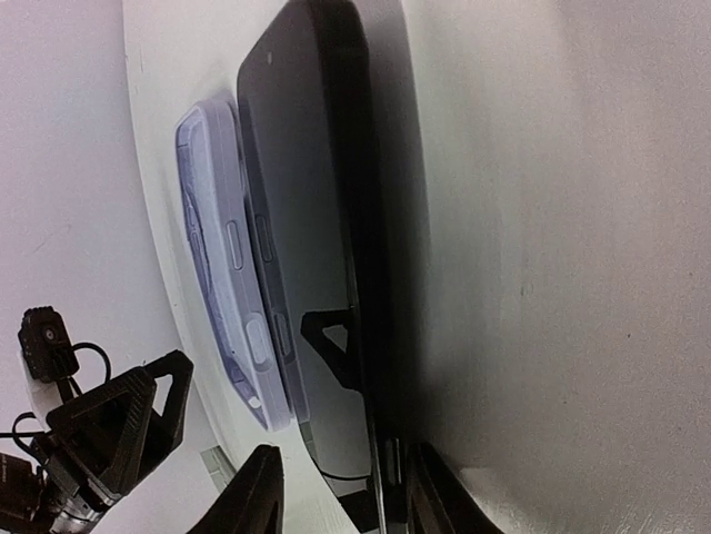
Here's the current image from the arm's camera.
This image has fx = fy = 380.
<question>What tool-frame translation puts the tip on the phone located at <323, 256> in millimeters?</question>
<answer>About 4mm to the left, 54mm up and 13mm forward.</answer>
